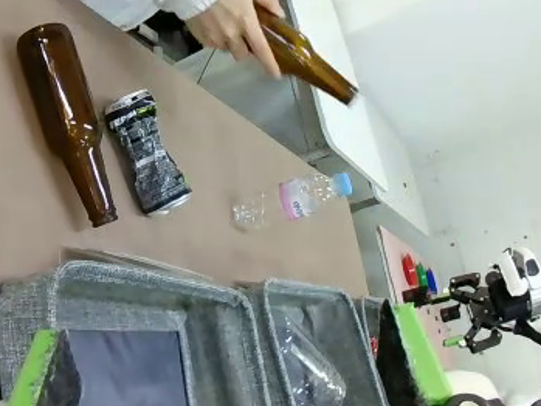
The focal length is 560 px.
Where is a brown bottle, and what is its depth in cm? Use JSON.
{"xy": [47, 53], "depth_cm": 49.3}
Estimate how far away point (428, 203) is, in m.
3.338
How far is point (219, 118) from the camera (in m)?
0.866
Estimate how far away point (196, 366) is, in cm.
58.5
